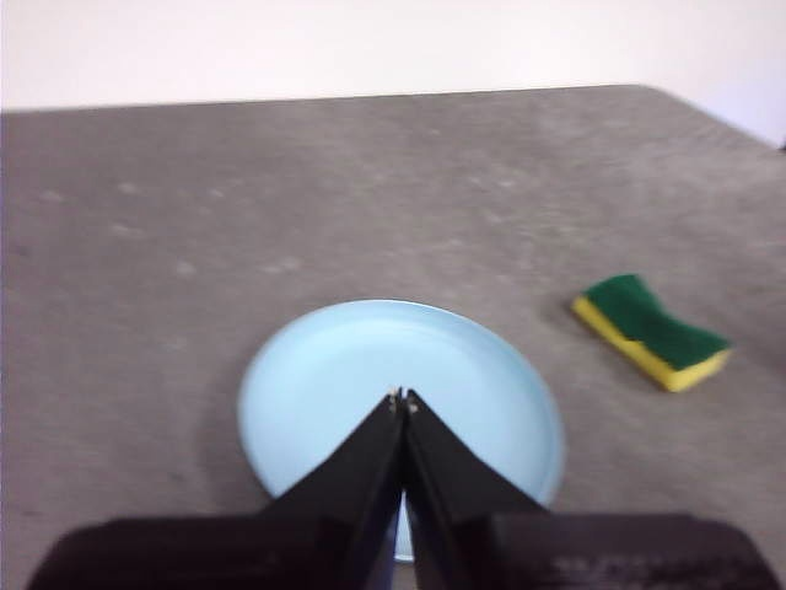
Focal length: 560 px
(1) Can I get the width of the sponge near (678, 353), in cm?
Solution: 4.6 cm.
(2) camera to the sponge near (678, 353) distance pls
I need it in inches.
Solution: 16.4 in.
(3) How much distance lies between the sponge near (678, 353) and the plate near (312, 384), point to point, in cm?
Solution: 27.0 cm.
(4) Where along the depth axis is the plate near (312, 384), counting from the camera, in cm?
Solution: 38.7 cm.
